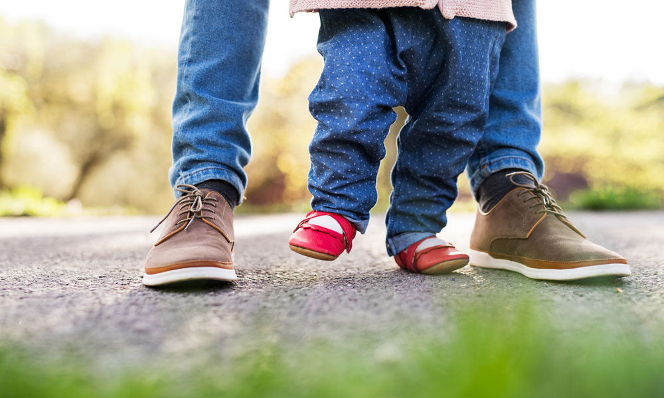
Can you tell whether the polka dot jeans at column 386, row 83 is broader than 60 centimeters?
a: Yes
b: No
b
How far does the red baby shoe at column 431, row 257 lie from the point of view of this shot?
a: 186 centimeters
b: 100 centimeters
b
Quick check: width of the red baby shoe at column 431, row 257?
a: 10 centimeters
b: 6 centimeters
b
